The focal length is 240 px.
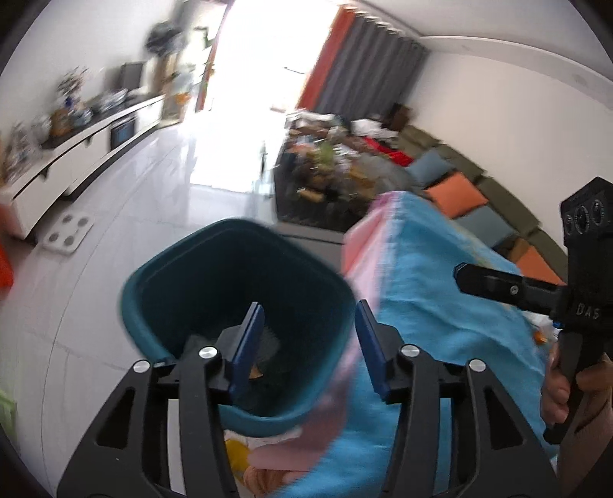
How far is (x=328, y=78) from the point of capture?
2.834m

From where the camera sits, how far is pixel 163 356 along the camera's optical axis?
142 millimetres

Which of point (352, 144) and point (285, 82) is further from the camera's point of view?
point (285, 82)

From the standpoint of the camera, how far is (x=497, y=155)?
167.0 cm

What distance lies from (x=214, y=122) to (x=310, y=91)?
4.827 feet

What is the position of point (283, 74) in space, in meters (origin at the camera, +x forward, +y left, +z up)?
(2.991, 0.413, 2.715)

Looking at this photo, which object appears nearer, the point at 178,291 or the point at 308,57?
the point at 178,291

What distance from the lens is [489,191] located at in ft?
5.366

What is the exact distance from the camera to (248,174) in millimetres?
1887

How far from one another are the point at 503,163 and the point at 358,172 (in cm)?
180.8

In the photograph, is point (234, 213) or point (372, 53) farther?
point (372, 53)

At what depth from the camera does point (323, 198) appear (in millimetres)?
1062

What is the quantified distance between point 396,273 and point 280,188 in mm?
906

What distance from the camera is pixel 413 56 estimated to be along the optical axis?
2.554 metres

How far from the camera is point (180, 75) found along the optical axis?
1.999 m

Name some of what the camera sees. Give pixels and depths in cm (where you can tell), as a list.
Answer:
- blue cloth (441, 287): 24.1 cm
- cluttered dark coffee table (326, 180): 104.1 cm
- teal trash bin (161, 276): 22.4 cm
- gold wrapper (255, 372)

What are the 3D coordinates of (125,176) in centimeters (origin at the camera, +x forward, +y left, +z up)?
(127.5, 134.7, 50.8)

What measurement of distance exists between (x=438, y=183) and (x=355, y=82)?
2.139 metres
